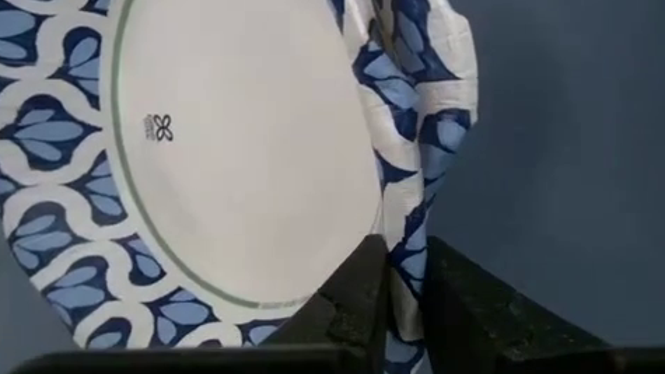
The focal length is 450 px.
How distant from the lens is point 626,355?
0.035 meters

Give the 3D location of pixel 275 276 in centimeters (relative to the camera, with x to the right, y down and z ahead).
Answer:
(-2.2, 3.5, 18.1)

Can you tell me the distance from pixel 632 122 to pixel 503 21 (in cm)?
6.3

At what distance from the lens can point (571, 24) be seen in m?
0.162

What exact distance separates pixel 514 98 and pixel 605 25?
0.040 metres

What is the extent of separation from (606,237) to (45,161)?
21.8 centimetres

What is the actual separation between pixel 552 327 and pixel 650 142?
0.112 meters

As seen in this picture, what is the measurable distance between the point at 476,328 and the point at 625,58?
0.133 m

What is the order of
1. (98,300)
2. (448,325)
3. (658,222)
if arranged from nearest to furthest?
(448,325) < (658,222) < (98,300)

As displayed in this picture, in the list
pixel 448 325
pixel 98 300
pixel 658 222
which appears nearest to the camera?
pixel 448 325

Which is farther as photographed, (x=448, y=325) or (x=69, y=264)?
(x=69, y=264)

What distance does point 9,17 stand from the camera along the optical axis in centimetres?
18.1

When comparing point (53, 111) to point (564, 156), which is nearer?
point (564, 156)

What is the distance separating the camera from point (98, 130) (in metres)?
0.205

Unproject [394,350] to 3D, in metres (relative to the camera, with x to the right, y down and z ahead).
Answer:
(0.013, 0.036, 0.098)

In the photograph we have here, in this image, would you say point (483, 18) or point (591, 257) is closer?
point (591, 257)

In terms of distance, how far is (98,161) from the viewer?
20.4 centimetres

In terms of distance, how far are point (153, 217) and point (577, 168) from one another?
0.568ft

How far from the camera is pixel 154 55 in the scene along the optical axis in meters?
0.198

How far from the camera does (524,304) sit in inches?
2.71

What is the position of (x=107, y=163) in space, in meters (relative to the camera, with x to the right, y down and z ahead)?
(-0.099, -0.011, 0.206)

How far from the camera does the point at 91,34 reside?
19.6 cm

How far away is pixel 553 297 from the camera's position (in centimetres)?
14.6
